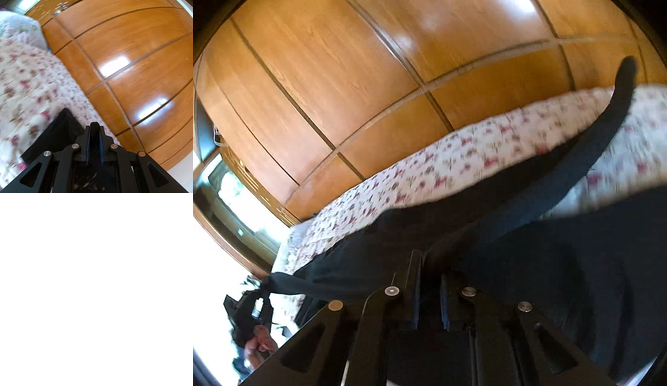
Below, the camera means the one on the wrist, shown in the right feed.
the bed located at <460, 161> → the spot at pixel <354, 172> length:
0.46 meters
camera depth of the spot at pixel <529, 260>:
0.14 meters
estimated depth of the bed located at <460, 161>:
0.35 meters
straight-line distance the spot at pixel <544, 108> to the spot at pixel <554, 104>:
0.03 meters
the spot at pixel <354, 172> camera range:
0.65 meters
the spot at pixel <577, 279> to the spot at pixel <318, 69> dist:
0.69 meters
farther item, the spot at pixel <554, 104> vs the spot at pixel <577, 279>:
The spot at pixel <554, 104>
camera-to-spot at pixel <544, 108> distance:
0.30 meters
